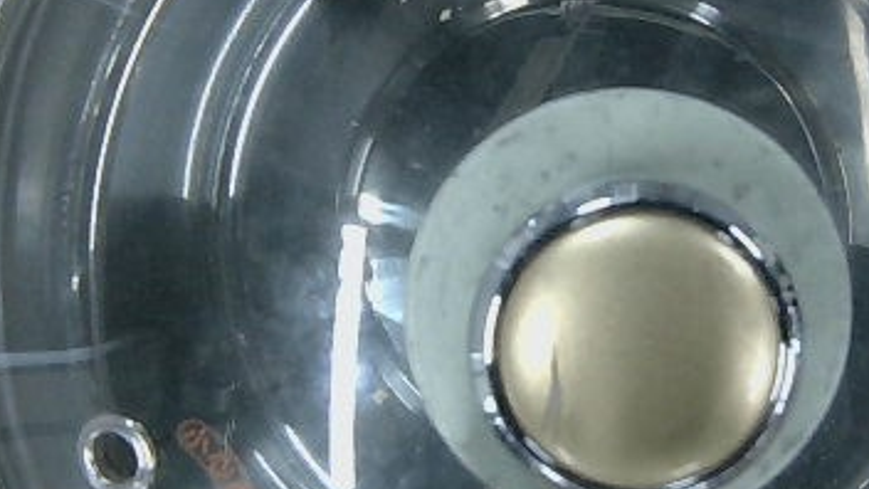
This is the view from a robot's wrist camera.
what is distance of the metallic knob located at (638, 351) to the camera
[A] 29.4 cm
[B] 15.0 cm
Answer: B
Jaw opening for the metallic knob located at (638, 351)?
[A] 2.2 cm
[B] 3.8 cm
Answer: B
